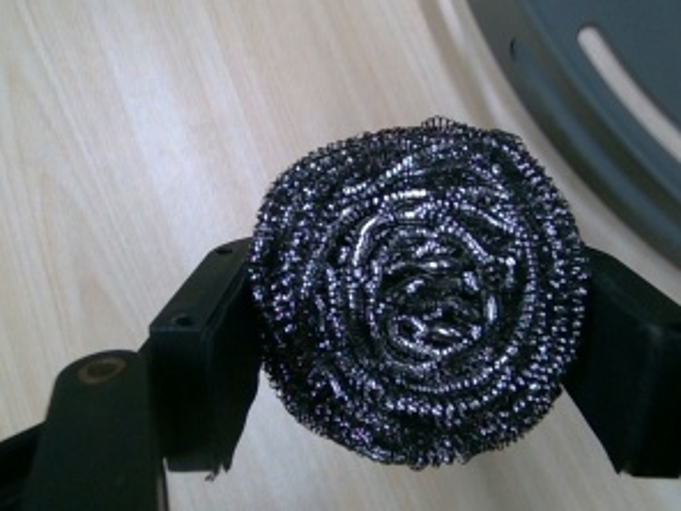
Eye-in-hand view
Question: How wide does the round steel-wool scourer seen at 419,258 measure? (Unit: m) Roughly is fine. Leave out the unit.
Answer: 0.05

